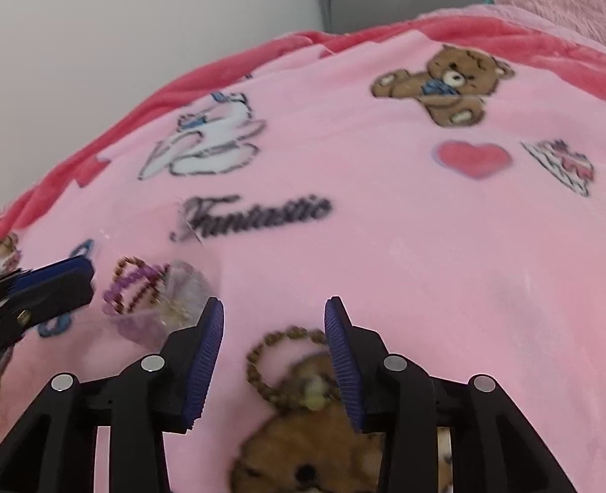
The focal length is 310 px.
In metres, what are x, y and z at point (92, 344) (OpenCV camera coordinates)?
(-0.189, 0.094, 0.228)

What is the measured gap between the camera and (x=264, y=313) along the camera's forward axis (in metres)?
0.224

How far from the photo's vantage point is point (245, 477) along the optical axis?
14.6 cm

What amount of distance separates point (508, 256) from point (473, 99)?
0.242 meters

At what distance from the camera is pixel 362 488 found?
0.423 ft

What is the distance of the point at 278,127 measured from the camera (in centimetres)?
37.7

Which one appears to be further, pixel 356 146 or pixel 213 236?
pixel 356 146

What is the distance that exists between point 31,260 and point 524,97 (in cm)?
74.3

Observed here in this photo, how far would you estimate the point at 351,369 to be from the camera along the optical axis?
8.4 centimetres

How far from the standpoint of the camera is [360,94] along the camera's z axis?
41.9 cm

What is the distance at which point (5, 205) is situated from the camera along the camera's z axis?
1.407 ft

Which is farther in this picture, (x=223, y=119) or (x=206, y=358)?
(x=223, y=119)

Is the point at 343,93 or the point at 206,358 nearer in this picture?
the point at 206,358

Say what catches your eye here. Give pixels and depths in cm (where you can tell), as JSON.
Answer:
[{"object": "clear plastic tray", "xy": [183, 300]}, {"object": "brown bead bracelet", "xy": [274, 365]}, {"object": "pink printed blanket", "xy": [426, 238], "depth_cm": 22.4}]

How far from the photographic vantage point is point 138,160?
1.417 ft

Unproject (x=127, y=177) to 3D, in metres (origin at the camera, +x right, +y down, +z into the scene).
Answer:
(-0.261, -0.102, 0.405)

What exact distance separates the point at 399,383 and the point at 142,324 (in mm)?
200

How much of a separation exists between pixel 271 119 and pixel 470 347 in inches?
13.85
